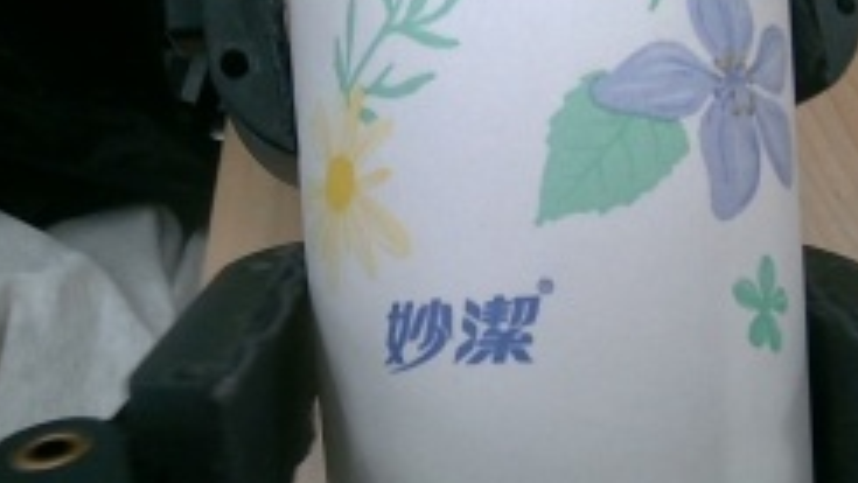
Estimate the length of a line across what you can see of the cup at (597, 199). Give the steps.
True span: about 5.0 cm
Opposite edges: (306, 214), (796, 190)
Span in pixels = sqrt((796 - 306)^2 + (214 - 190)^2) = 491 px
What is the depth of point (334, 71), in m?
0.075
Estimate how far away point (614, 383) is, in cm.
6.8
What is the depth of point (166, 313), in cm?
27.9
